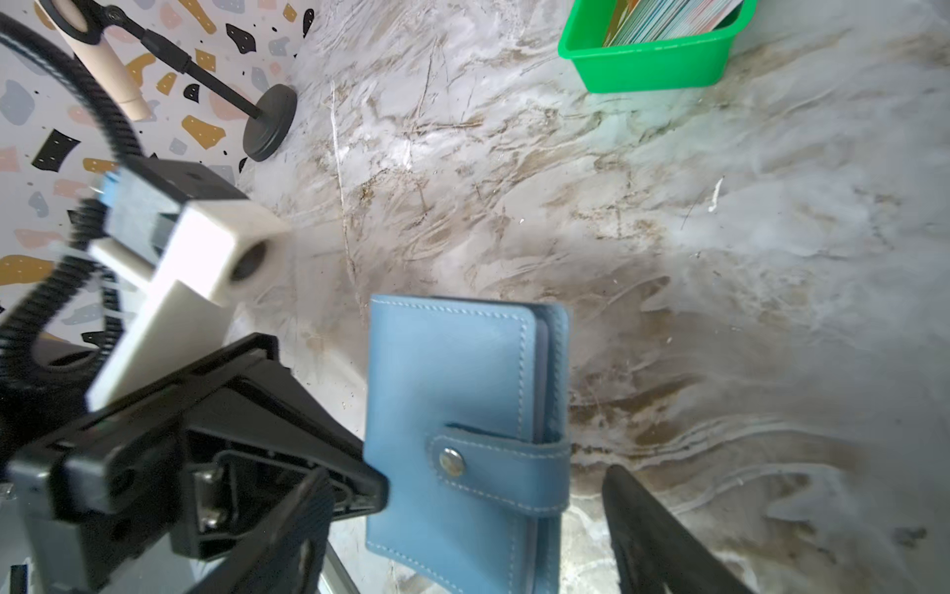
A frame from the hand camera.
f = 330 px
1. Work out how much the end effector should move sideways and vertically to point at the green tray @ (681, 63). Give it in mm. Number only. Use signs: + is left and down.
[-115, -113]
2. Distance from the jaw tips to the green tray @ (681, 63) along the approach axis, in mm? Number only.
155
